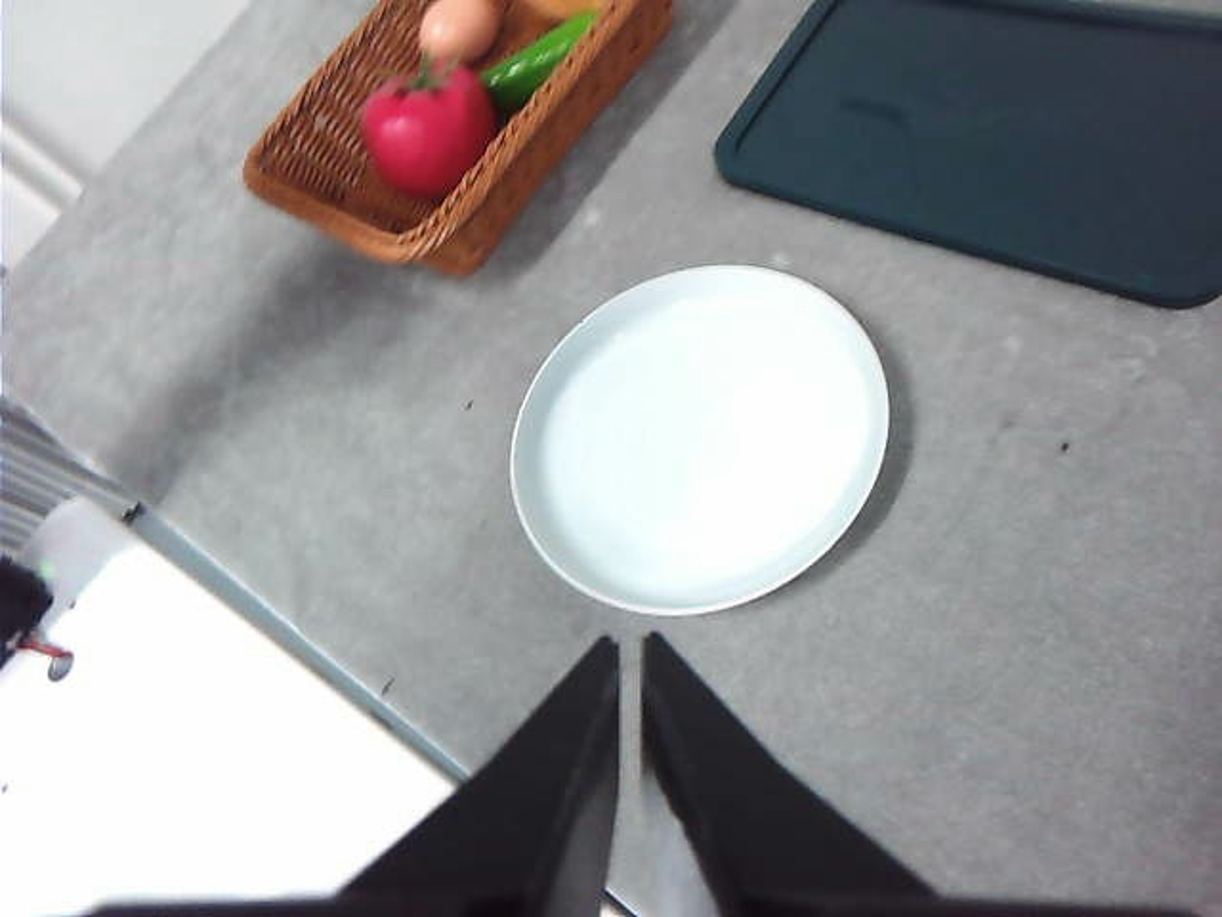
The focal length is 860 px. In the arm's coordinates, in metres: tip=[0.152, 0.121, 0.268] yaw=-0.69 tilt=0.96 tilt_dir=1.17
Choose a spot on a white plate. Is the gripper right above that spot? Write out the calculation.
White plate: pixel (699, 436)
Where the gripper would land: (874, 853)
Gap right in the image ≈ -0.057 m
Gap up in the image ≈ 0.187 m
Image right, in the arm's axes = (cos(yaw), sin(yaw)) = (cos(-0.69), sin(-0.69)) = (0.771, -0.637)
Image up, in the arm's axes = (-sin(yaw), cos(yaw)) = (0.637, 0.771)
Move = gap right · image right + gap up · image up = -0.057 · (0.771, -0.637) + 0.187 · (0.637, 0.771) = (0.075, 0.180) m
Target = tip + move = (0.152, 0.121) + (0.075, 0.180) = (0.227, 0.301) m
Length of the move = √(0.075² + 0.180²) = 0.195 m
Lined up (within 0.02 m)? 0.195 ≥ 0.02, so no
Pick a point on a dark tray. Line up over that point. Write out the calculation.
Dark tray: pixel (993, 142)
Where the gripper would land: (874, 853)
Gap right in the image ≈ 0.105 m
Gap up in the image ≈ 0.323 m
Image right, in the arm's axes = (cos(yaw), sin(yaw)) = (cos(-0.69), sin(-0.69)) = (0.771, -0.637)
Image up, in the arm's axes = (-sin(yaw), cos(yaw)) = (0.637, 0.771)
Move = gap right · image right + gap up · image up = 0.105 · (0.771, -0.637) + 0.323 · (0.637, 0.771) = (0.287, 0.182) m
Target = tip + move = (0.152, 0.121) + (0.287, 0.182) = (0.439, 0.303) m
Length of the move = √(0.287² + 0.182²) = 0.340 m
Lined up already (within 0.02 m)? 0.340 ≥ 0.02, so no
